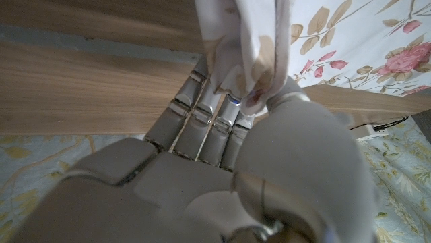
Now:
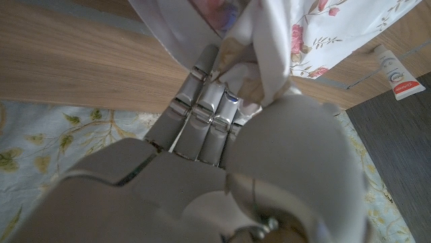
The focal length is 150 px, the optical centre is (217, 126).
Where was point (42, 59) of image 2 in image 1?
[140, 101]
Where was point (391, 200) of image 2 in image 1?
out of view
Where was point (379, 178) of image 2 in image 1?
out of view
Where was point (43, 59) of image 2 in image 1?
[141, 101]
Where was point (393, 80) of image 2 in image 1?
out of view
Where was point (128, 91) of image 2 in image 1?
hidden
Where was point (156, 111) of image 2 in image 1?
hidden
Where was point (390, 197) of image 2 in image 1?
out of view
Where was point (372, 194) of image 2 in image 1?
out of view
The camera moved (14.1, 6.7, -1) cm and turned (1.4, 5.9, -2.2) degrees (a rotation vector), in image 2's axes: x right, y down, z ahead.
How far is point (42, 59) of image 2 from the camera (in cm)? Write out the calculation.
Match in image 1: (140, 101)
Lens distortion: small, but non-square pixels can throw off triangulation
Estimated depth ≈ 25.7 cm
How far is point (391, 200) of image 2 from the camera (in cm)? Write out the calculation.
Match in image 1: out of view, so can't triangulate
Estimated depth ≈ 71.3 cm
